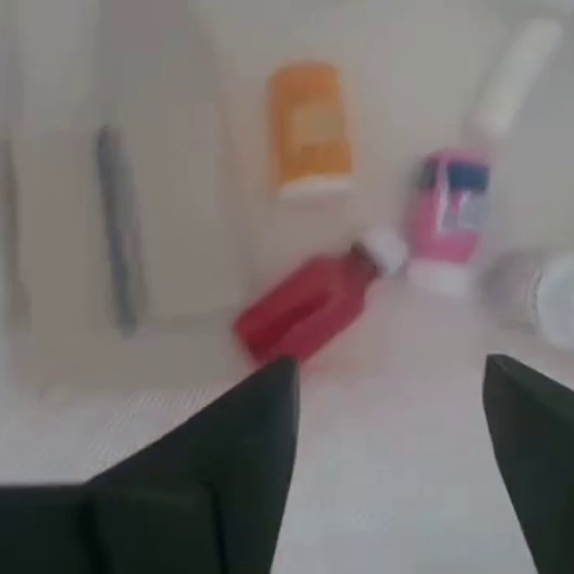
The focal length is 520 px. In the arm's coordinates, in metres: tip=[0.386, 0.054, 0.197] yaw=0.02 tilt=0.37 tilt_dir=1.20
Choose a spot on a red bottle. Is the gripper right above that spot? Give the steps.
Red bottle: at (310, 300)
Spot straight below the gripper: (312, 314)
Error right in the picture ~ -0.002 m
Error up in the picture ~ 0.007 m
Picture right, in the arm's axes = (cos(yaw), sin(yaw)) = (cos(0.02), sin(0.02)) = (1.000, 0.020)
Picture up, in the arm's axes = (-sin(yaw), cos(yaw)) = (-0.020, 1.000)
Move = error right * picture right + error up * picture up = -0.002 * (1.000, 0.020) + 0.007 * (-0.020, 1.000) = (-0.002, 0.007) m
New position = tip + move = (0.386, 0.054) + (-0.002, 0.007) = (0.384, 0.061) m
Distance to move = sqrt((-0.002)**2 + 0.007**2) = 0.007 m
Lined up (within 0.02 m)? 0.007 < 0.02, so yes
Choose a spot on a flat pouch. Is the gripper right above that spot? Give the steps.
Flat pouch: at (118, 208)
Spot straight below the gripper: (312, 314)
Error right in the picture ~ -0.105 m
Error up in the picture ~ 0.058 m
Picture right, in the arm's axes = (cos(yaw), sin(yaw)) = (cos(0.02), sin(0.02)) = (1.000, 0.020)
Picture up, in the arm's axes = (-sin(yaw), cos(yaw)) = (-0.020, 1.000)
Move = error right * picture right + error up * picture up = -0.105 * (1.000, 0.020) + 0.058 * (-0.020, 1.000) = (-0.106, 0.056) m
New position = tip + move = (0.386, 0.054) + (-0.106, 0.056) = (0.280, 0.110) m
Distance to move = sqrt((-0.106)**2 + 0.056**2) = 0.120 m
Lined up (within 0.02 m)? 0.120 >= 0.02, so no
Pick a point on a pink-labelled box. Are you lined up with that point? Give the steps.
Pink-labelled box: at (445, 208)
Spot straight below the gripper: (312, 314)
Error right in the picture ~ 0.073 m
Error up in the picture ~ 0.060 m
Picture right, in the arm's axes = (cos(yaw), sin(yaw)) = (cos(0.02), sin(0.02)) = (1.000, 0.020)
Picture up, in the arm's axes = (-sin(yaw), cos(yaw)) = (-0.020, 1.000)
Move = error right * picture right + error up * picture up = 0.073 * (1.000, 0.020) + 0.060 * (-0.020, 1.000) = (0.072, 0.061) m
New position = tip + move = (0.386, 0.054) + (0.072, 0.061) = (0.458, 0.115) m
Distance to move = sqrt(0.072**2 + 0.061**2) = 0.094 m
Lined up (within 0.02 m)? 0.094 >= 0.02, so no
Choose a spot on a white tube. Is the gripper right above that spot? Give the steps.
White tube: at (514, 80)
Spot straight below the gripper: (312, 314)
Error right in the picture ~ 0.121 m
Error up in the picture ~ 0.139 m
Picture right, in the arm's axes = (cos(yaw), sin(yaw)) = (cos(0.02), sin(0.02)) = (1.000, 0.020)
Picture up, in the arm's axes = (-sin(yaw), cos(yaw)) = (-0.020, 1.000)
Move = error right * picture right + error up * picture up = 0.121 * (1.000, 0.020) + 0.139 * (-0.020, 1.000) = (0.118, 0.141) m
New position = tip + move = (0.386, 0.054) + (0.118, 0.141) = (0.504, 0.195) m
Distance to move = sqrt(0.118**2 + 0.141**2) = 0.184 m
Lined up (within 0.02 m)? 0.184 >= 0.02, so no
